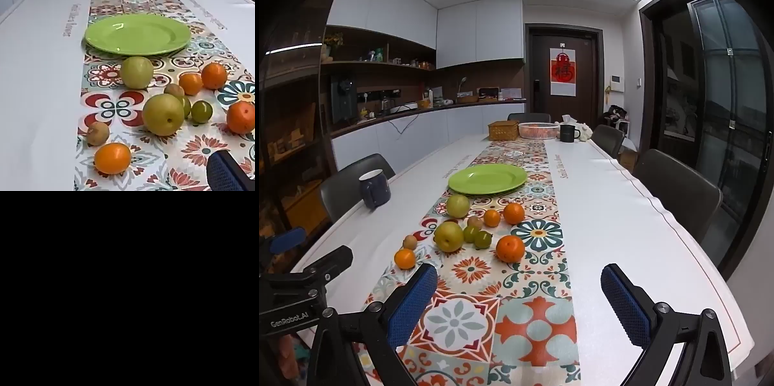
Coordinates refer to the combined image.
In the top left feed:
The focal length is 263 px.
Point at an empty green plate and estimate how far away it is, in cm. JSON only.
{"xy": [138, 34], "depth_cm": 54.9}
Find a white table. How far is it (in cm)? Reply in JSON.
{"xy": [17, 129], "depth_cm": 32.9}
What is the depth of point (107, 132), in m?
0.292
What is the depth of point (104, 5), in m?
0.783
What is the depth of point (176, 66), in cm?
43.8
